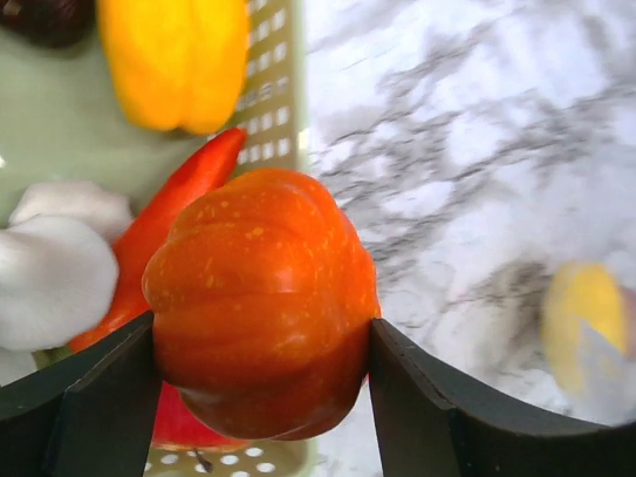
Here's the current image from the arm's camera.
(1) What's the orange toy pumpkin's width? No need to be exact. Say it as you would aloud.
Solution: Seven centimetres
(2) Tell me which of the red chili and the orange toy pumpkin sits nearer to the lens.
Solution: The orange toy pumpkin
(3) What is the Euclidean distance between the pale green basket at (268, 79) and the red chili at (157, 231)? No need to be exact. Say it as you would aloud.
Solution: Nine centimetres
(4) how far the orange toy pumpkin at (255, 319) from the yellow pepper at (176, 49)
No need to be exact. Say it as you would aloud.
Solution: Fifteen centimetres
